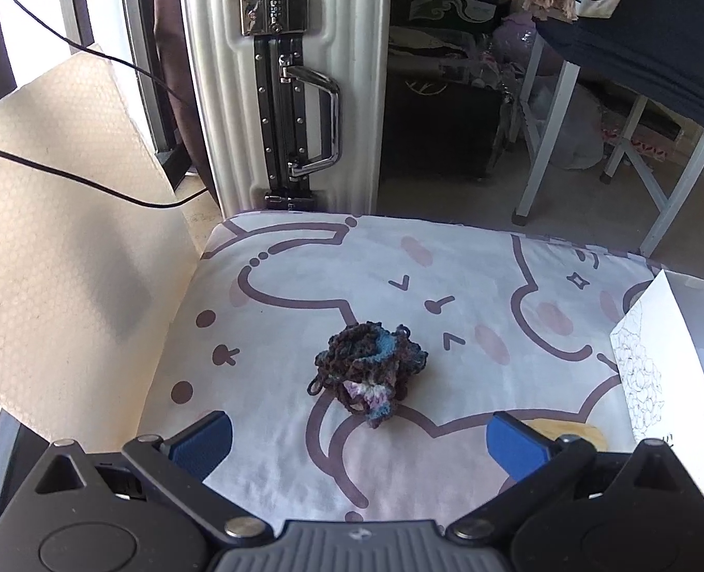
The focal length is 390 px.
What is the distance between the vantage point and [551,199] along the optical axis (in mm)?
856

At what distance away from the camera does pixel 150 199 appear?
0.379 metres

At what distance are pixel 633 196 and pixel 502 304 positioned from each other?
0.914 m

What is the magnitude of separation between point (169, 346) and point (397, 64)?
0.678 meters

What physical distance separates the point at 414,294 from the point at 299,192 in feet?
0.701

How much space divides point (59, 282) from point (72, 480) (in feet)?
0.822

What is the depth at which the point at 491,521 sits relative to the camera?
56 mm

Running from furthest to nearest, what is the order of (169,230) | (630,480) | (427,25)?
(427,25), (169,230), (630,480)

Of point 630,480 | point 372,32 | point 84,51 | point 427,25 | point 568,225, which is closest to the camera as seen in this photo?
point 630,480

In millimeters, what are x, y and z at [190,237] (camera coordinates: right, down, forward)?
(-209, -66, 470)

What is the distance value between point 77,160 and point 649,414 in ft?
1.906

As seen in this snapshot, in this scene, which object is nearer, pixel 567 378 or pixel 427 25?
pixel 567 378

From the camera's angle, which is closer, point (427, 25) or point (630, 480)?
point (630, 480)

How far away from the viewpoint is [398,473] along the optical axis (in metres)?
0.285

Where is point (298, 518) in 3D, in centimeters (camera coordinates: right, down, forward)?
(-4.3, 17.9, 25.9)

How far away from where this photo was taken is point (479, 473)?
0.283 meters

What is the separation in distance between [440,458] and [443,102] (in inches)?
27.02

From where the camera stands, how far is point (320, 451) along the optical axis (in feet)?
0.977

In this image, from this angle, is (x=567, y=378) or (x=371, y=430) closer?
(x=371, y=430)

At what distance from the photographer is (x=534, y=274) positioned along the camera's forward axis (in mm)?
438

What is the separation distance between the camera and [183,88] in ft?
1.464

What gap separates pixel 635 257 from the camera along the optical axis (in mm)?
485

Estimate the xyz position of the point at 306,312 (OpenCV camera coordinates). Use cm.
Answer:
(-4.6, 2.7, 39.3)
